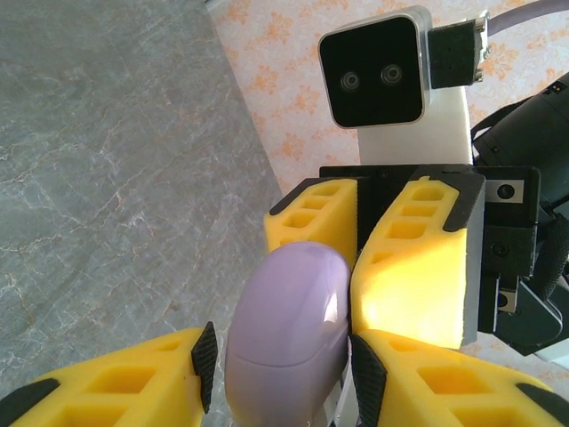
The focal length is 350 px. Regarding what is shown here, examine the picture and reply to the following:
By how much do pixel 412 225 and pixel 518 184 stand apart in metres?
0.068

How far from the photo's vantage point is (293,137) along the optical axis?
2.303 ft

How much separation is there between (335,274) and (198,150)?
433 mm

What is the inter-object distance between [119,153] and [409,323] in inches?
13.88

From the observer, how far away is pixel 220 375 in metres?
0.400

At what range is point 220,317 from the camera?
43.0 centimetres

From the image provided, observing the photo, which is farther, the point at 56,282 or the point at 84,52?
the point at 84,52

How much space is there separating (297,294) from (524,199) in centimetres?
11.4

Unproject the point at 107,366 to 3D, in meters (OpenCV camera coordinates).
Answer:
(-0.034, 0.029, 0.067)

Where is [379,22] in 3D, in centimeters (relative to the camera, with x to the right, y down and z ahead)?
(3.9, -7.5, 13.6)

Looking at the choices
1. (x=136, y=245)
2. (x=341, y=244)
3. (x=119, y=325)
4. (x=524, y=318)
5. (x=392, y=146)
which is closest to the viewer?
(x=341, y=244)

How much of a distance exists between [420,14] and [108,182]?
0.311 m

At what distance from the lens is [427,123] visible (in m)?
0.154

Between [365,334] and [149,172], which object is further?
[149,172]

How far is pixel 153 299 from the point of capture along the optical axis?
0.351 meters

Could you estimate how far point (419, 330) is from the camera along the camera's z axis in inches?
3.71

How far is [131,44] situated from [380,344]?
47.2 cm

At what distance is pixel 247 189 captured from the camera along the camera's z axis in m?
0.573

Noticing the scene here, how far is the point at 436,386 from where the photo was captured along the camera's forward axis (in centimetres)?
6.8

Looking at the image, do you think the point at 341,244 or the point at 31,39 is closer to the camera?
the point at 341,244

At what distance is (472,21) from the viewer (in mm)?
129

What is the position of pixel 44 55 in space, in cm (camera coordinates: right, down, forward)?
(-21.9, -14.8, 32.2)

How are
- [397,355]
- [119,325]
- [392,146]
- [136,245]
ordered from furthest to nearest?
[136,245] > [119,325] > [392,146] > [397,355]
